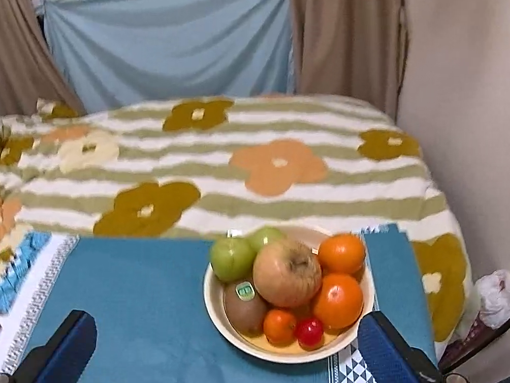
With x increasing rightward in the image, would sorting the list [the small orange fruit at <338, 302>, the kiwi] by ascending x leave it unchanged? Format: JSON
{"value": "no"}
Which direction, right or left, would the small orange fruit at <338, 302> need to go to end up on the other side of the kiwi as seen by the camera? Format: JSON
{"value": "left"}
